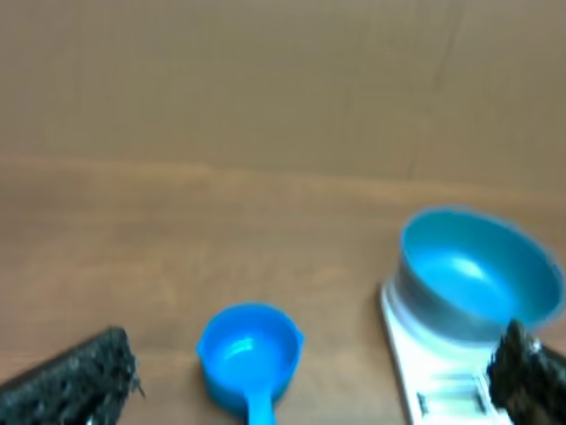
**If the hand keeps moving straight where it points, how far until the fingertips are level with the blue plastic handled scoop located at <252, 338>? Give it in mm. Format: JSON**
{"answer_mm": 214}

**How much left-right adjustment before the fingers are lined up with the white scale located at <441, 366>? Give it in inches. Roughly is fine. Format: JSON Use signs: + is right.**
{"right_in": 5}

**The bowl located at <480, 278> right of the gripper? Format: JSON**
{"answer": true}

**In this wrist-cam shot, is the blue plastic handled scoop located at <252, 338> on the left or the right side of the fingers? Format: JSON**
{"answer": "left"}

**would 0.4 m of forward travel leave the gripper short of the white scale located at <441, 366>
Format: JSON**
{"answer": false}

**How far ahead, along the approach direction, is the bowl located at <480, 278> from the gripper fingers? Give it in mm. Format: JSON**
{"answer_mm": 309}

